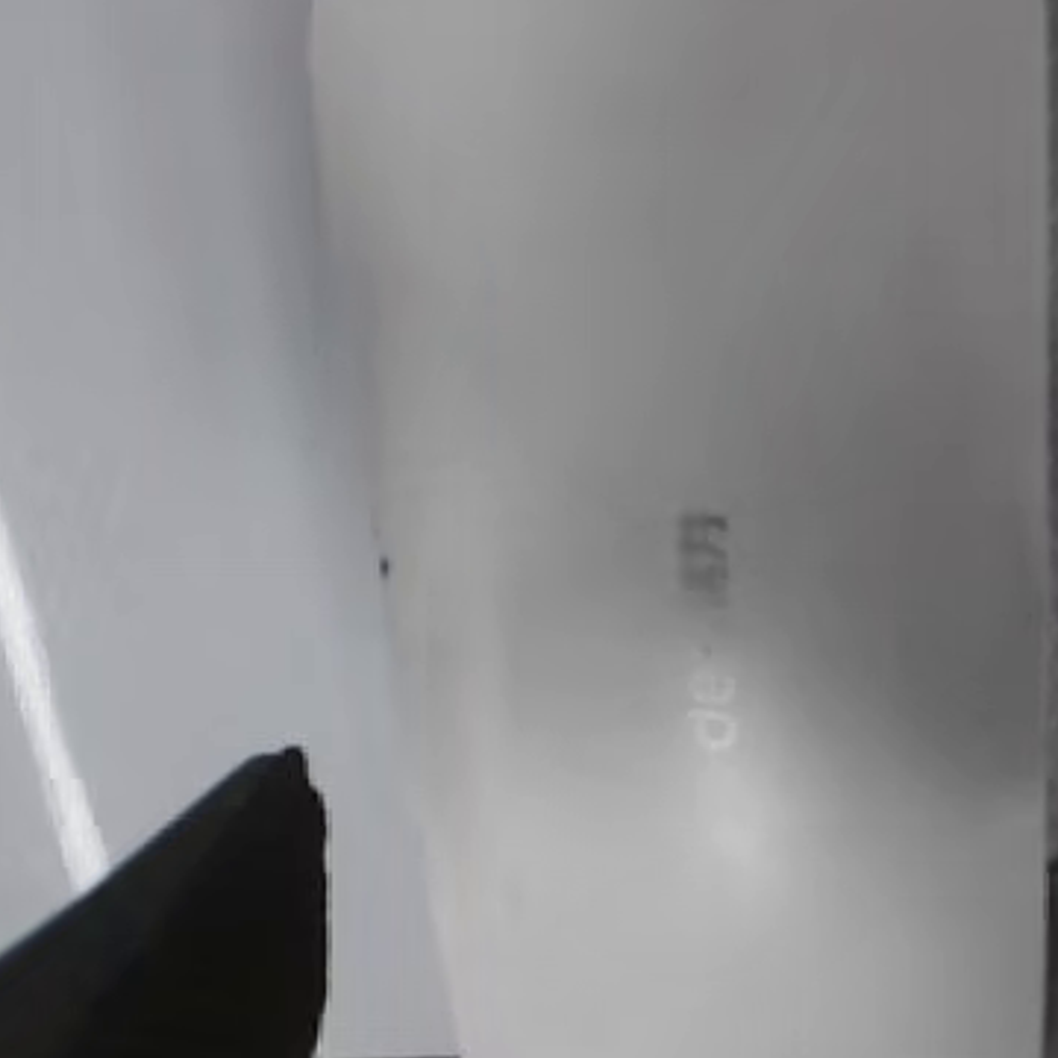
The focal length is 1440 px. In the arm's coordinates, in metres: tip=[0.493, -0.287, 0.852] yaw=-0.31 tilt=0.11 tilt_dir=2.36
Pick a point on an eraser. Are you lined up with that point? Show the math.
Eraser: pixel (695, 474)
Going straight down, the gripper lands at: (714, 745)
Gap right in the image ≈ -0.002 m
Gap up in the image ≈ 0.026 m
Image right, in the arm's axes = (cos(yaw), sin(yaw)) = (cos(-0.31), sin(-0.31)) = (0.952, -0.305)
Image up, in the arm's axes = (-sin(yaw), cos(yaw)) = (0.305, 0.952)
Move = gap right * image right + gap up * image up = -0.002 * (0.952, -0.305) + 0.026 * (0.305, 0.952) = (0.006, 0.025) m
Target = tip + move = (0.493, -0.287) + (0.006, 0.025) = (0.499, -0.262) m
Distance to move = sqrt(0.006^2 + 0.025^2) = 0.026 m
Lined up (within 0.02 m)? 0.026 >= 0.02, so no
